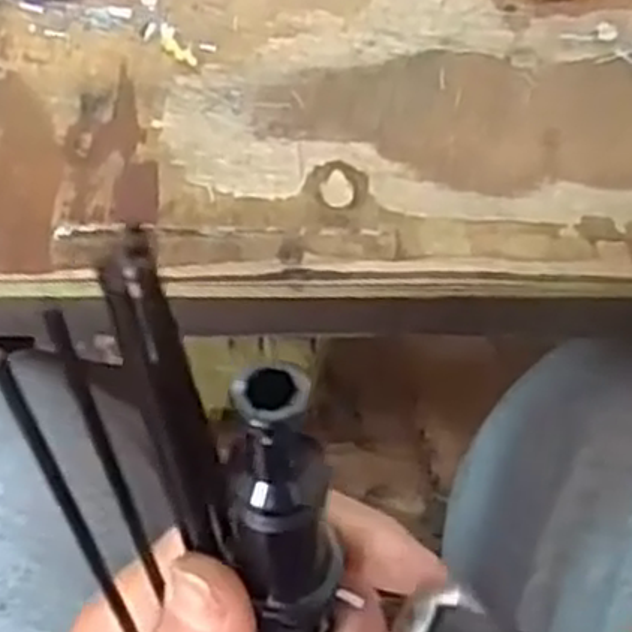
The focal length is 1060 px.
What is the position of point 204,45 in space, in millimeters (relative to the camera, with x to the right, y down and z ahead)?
(-49, -119, 470)

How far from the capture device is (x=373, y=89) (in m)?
0.459

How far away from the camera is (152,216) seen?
433 millimetres

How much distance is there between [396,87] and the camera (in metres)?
0.459

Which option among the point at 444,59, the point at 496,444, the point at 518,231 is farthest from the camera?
the point at 496,444

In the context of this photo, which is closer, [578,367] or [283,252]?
[283,252]

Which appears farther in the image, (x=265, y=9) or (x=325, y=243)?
(x=265, y=9)

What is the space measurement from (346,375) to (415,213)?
746mm

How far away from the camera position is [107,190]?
1.437 feet

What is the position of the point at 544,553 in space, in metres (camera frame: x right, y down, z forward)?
(0.105, 0.109, 0.483)

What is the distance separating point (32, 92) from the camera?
1.515 feet

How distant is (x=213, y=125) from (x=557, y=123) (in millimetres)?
146

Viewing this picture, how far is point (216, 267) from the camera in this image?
420mm

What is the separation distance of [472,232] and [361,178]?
2.02 inches

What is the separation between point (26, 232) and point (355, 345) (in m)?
0.762

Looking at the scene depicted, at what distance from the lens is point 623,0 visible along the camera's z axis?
0.478m

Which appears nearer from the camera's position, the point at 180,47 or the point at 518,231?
the point at 518,231

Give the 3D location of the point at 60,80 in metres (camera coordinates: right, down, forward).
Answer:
(-0.111, -0.102, 0.465)

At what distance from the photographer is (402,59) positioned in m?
0.465

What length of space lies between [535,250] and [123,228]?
165 mm

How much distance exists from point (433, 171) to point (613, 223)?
7.5 cm

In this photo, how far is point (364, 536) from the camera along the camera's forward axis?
0.225 meters

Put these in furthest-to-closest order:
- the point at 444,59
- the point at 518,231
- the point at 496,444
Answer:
the point at 496,444
the point at 444,59
the point at 518,231
